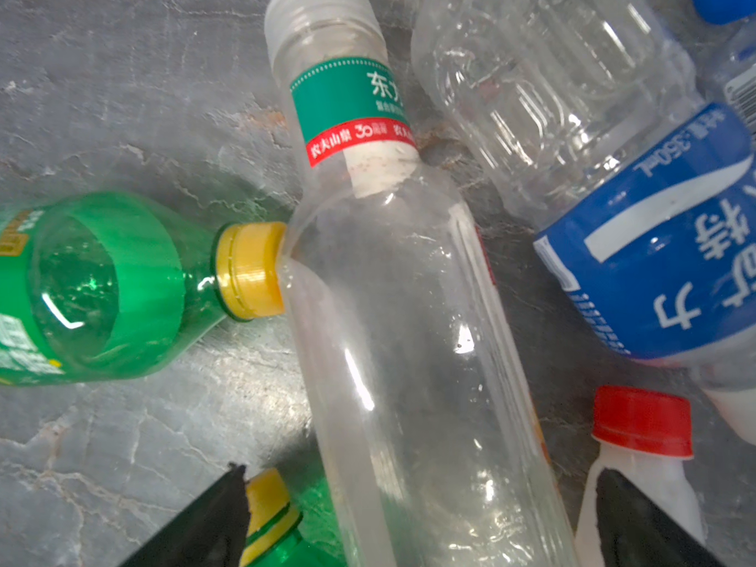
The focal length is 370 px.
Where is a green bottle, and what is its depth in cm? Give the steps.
Location: (79, 288)
Opposite edges: (75, 197), (91, 380)
Size in the image = sqrt((91 - 75)^2 + (380 - 197)^2) = 184 px
Actual size: about 5.4 cm
Distance = focal length * actual size / size in the image = 370 * 5.4 / 184 = 10.9 cm
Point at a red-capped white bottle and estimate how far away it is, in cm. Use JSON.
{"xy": [641, 428], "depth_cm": 11.9}
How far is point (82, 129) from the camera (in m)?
0.171
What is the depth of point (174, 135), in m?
0.167
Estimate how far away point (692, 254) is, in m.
0.089
